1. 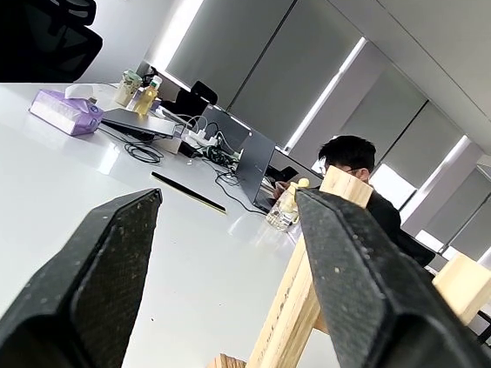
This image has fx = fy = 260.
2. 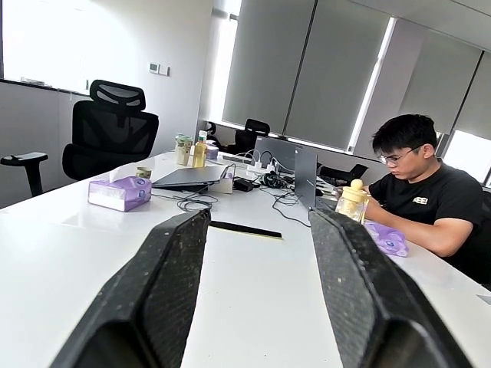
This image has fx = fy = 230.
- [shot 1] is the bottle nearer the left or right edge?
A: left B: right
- A
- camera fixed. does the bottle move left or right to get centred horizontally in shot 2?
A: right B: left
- B
